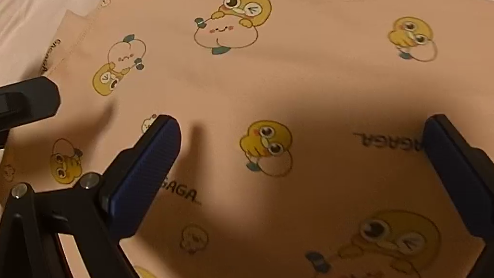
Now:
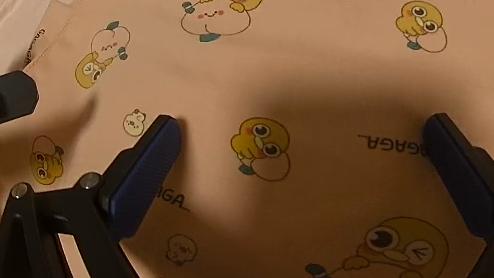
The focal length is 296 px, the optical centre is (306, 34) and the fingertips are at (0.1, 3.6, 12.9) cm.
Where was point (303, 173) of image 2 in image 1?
[304, 169]
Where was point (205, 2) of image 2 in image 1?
[216, 18]
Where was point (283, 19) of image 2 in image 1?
[287, 33]
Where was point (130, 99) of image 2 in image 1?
[148, 105]
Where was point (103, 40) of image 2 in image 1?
[120, 51]
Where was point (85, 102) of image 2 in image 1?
[103, 108]
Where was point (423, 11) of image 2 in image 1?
[413, 25]
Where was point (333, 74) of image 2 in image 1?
[332, 81]
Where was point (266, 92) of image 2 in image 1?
[272, 98]
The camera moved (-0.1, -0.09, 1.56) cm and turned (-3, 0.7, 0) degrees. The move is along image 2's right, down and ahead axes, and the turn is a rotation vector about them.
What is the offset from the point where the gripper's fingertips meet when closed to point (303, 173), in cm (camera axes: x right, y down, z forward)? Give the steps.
Same point in image 1: (304, 169)
Lens distortion: large, but it mostly cancels out here
With the camera's turn undone = (304, 169) rotated by (3, -0.7, 0) degrees = (300, 151)
Disparity in y = 151 - 173 = -22 px
Pixels from centre = 151 - 34 = 117 px
Depth = (focal length * move down - pixels from centre * move ahead) / disparity = (296 * (-0.09) - 117 * 1.56) / (-22) = (-26.64 - 182.52) / (-22) = -209.16 / (-22) = 9.5 cm
Right of the camera ≈ -0.1 cm
Down from the camera ≈ 4.9 cm
From the fingertips = (right, down, depth) - fingertips = (-0.1, 4.9, 9.5) - (0.1, 3.6, 12.9) = (-0.2, 1.3, -3.4) cm
Would closing now pinch that exact spot? maybe
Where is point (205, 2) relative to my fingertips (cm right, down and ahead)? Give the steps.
Same point in image 1: (216, 18)
Lens distortion: small
With the camera's turn undone = (216, 18) rotated by (3, -0.7, 0) degrees = (212, 2)
Disparity in x = 212 - 205 = 7 px, too small to triangulate
Estimated depth ≈ 15.2 cm
Right of the camera ≈ -5.4 cm
Down from the camera ≈ -1.7 cm
From the fingertips = (right, down, depth) - fingertips = (-5.4, -1.7, 15.2) - (0.1, 3.6, 12.9) = (-5.5, -5.3, 2.3) cm
Would closing now pinch that exact spot? no
